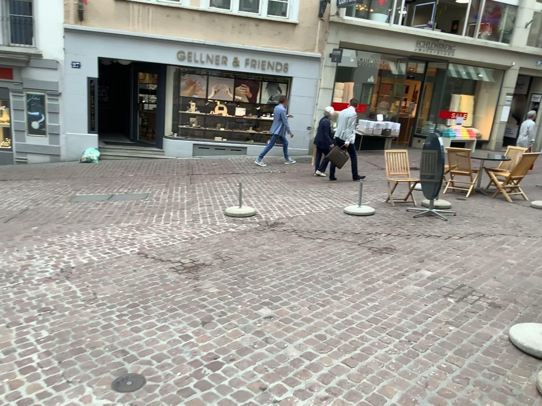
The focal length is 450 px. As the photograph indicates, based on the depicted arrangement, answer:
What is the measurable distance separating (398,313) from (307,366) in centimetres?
107

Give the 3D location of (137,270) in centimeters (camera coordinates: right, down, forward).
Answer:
(-124, 65, 434)

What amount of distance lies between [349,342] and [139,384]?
135cm

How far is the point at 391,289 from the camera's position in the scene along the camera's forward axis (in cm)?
390

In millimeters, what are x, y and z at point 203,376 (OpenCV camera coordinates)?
(-364, 995, 2578)

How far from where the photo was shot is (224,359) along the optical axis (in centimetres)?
276

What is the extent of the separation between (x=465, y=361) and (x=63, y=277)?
341 cm

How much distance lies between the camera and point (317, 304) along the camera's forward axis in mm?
3570

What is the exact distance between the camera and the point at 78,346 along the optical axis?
289cm

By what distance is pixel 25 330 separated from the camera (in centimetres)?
309

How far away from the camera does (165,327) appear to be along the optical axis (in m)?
3.17

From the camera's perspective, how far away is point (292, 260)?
4648mm

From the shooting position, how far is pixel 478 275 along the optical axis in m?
4.31

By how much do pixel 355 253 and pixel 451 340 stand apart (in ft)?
6.27

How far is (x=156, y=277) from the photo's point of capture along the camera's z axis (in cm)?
417

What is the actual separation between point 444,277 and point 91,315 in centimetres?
312

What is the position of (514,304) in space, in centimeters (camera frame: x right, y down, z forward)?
(202, 82, 365)
